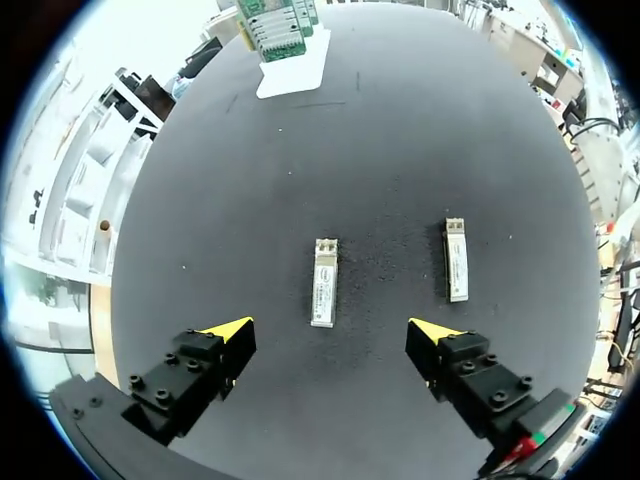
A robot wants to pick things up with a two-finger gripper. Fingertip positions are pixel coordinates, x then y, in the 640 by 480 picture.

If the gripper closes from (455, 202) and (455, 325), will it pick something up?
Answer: Yes

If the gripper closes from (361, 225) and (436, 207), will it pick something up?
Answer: No

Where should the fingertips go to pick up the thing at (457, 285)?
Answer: [[431, 261], [475, 260]]

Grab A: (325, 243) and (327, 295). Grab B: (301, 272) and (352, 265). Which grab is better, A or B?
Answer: B

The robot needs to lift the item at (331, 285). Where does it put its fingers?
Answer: [[299, 281], [353, 283]]

